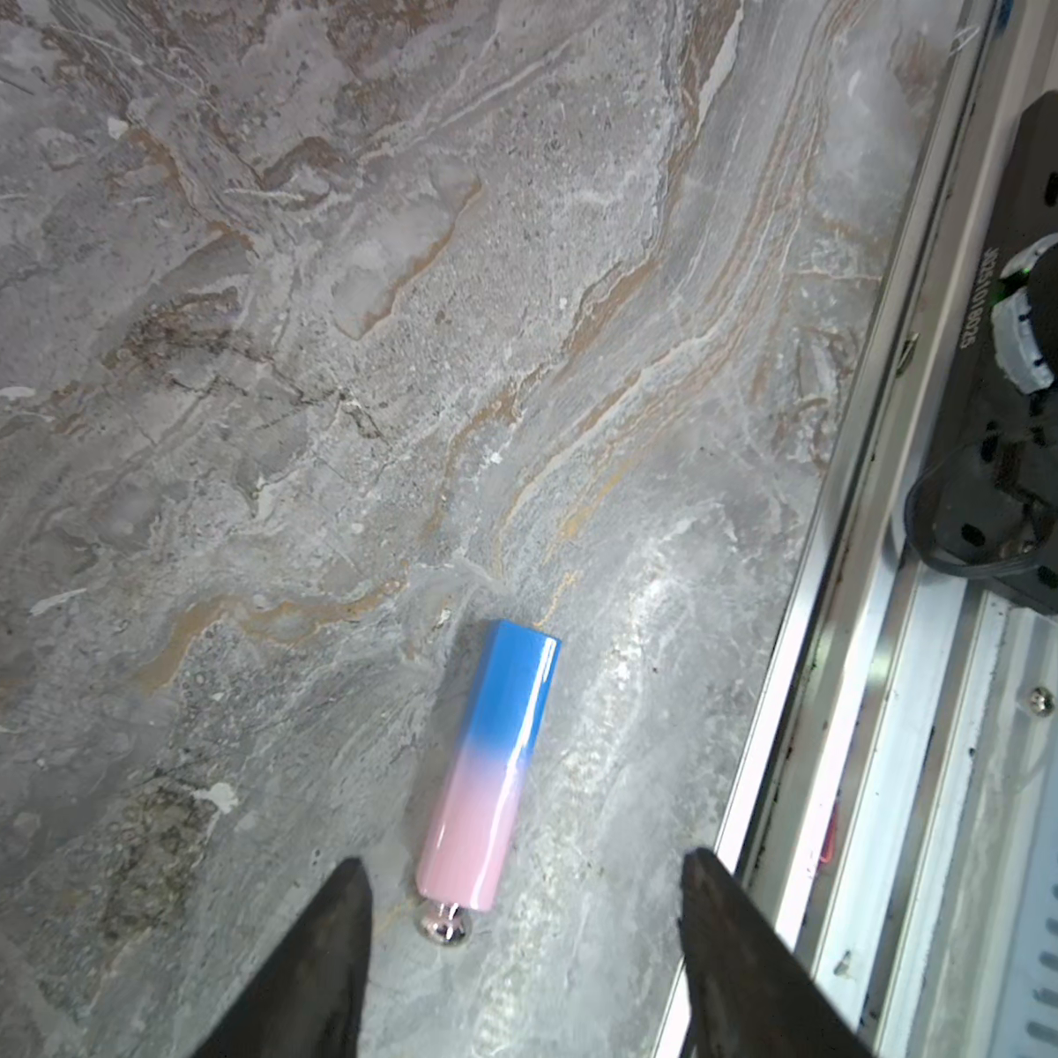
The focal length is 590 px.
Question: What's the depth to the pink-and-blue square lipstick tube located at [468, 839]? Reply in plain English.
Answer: In this image, the depth of the pink-and-blue square lipstick tube located at [468, 839] is roughly 15.1 centimetres.

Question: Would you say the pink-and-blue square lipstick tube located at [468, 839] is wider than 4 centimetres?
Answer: No

